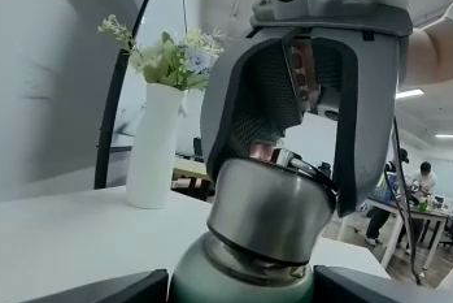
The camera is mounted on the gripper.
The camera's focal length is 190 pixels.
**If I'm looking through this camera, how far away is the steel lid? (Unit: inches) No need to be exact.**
3

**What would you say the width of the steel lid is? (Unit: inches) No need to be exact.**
2

